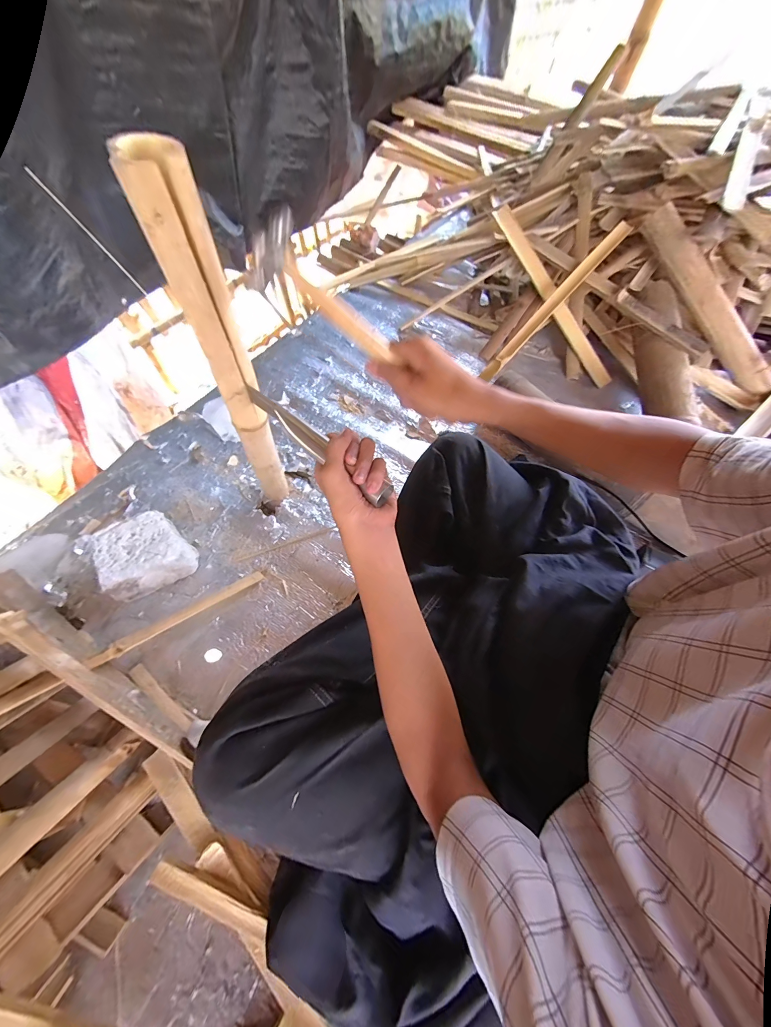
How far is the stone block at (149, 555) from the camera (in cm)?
59.5
